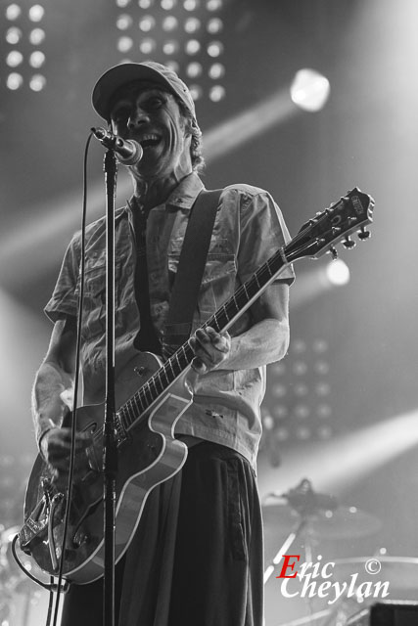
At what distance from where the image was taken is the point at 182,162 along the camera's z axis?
2.96 metres

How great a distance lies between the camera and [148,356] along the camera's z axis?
2445 millimetres

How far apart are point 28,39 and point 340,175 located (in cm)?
247

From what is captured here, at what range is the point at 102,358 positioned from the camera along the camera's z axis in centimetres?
265

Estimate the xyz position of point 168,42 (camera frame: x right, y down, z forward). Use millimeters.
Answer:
(-295, -1990, 6395)

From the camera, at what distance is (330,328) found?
20.5 ft

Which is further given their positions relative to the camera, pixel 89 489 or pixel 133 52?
pixel 133 52

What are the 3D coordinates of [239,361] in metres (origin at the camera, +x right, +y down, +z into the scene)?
(0.08, 0.13, 2.35)

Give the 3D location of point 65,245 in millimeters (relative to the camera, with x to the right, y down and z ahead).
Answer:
(-1045, -494, 6316)

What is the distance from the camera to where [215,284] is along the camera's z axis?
8.43 ft

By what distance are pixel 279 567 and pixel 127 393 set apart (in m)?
3.00

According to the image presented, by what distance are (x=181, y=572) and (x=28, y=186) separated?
4604 millimetres

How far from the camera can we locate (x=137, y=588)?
7.34ft

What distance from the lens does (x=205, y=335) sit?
2.18 meters

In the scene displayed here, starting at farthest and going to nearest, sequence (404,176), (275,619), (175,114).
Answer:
(404,176) → (275,619) → (175,114)

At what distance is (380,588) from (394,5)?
411cm

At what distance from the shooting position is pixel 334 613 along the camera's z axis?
4.72 metres

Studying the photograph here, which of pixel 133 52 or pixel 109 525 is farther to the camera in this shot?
pixel 133 52

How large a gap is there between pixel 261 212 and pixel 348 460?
3.70 m

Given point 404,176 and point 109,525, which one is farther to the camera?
point 404,176

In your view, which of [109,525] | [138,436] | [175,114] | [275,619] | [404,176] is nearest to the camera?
[109,525]

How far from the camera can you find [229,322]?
232 cm

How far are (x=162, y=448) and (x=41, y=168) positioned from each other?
4.52 metres
